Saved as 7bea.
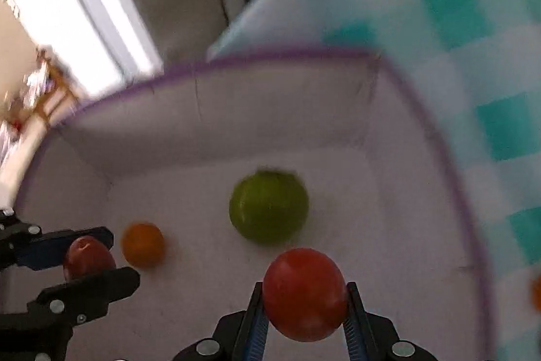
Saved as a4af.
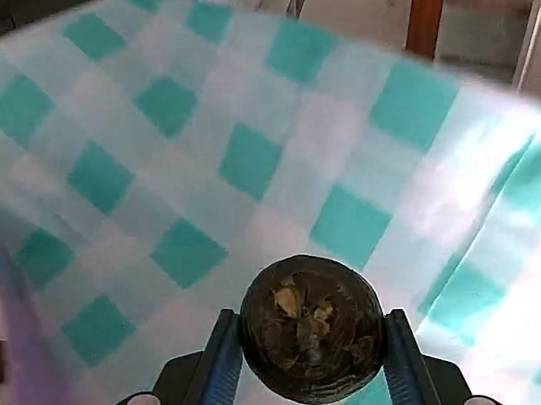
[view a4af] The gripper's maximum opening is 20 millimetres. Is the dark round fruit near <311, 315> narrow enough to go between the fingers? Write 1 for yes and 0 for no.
0

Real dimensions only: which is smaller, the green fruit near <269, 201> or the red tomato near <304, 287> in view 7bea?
the red tomato

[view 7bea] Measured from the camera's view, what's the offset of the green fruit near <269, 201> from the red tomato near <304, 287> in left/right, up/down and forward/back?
25 millimetres left, 34 millimetres up, 118 millimetres forward

